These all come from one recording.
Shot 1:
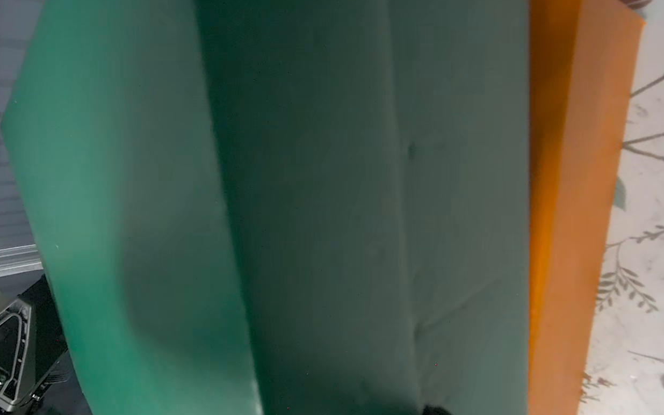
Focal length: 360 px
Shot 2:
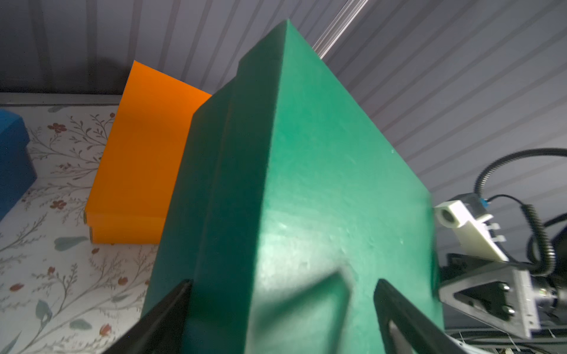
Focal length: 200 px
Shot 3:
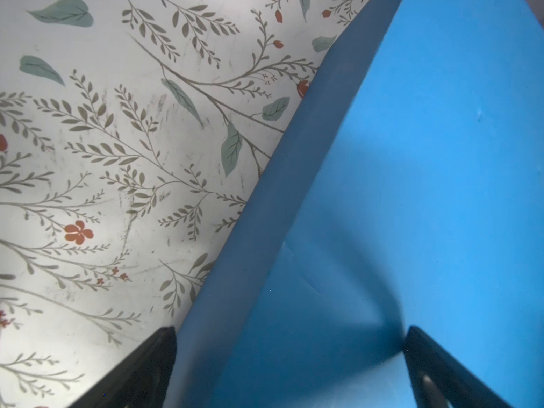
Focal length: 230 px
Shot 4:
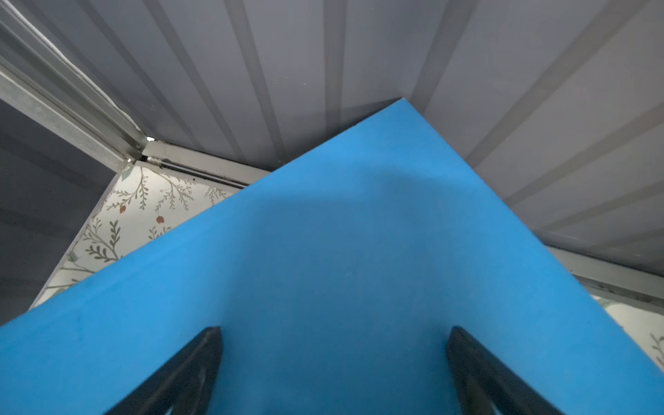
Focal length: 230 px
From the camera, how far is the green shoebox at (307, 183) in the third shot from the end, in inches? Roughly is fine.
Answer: It's 4 in away.
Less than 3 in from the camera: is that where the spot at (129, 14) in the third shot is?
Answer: no
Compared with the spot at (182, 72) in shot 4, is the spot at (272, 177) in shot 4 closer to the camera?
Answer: yes
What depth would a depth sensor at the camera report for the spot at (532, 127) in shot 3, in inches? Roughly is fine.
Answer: Depth: 5 in.
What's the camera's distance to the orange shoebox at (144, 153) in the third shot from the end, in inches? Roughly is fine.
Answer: Around 11 in.
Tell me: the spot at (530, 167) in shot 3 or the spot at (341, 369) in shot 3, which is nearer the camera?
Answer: Pretty sure it's the spot at (341, 369) in shot 3.
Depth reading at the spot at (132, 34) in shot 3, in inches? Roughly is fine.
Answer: Roughly 7 in from the viewpoint.
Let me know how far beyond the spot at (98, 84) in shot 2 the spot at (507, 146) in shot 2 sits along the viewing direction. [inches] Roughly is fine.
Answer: My estimate is 4 in.
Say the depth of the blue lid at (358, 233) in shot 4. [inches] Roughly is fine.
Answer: Looks like 5 in.
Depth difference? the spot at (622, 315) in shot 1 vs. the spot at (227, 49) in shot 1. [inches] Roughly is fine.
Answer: It's 8 in deeper.
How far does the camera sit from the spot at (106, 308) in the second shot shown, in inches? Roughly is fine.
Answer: Looks like 10 in.
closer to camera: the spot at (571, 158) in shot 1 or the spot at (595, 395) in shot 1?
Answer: The spot at (571, 158) in shot 1 is closer to the camera.
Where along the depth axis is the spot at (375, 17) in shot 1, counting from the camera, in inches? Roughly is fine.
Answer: Close to 3 in.
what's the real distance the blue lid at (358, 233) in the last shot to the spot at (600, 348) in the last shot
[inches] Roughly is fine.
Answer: About 4 in.
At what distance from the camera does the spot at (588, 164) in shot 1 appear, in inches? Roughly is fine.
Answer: 8 in from the camera.
